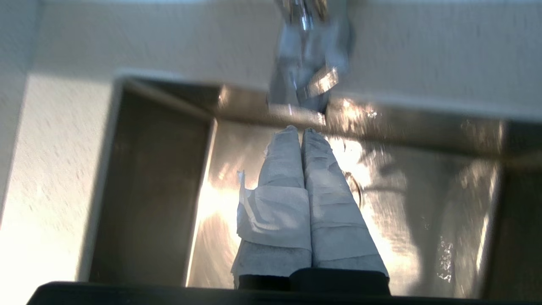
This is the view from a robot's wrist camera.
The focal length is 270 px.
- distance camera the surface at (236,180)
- 510 millimeters
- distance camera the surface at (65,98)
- 364 millimeters
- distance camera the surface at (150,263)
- 437 millimeters
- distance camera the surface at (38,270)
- 353 millimeters
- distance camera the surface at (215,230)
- 509 millimeters
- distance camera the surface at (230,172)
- 509 millimeters
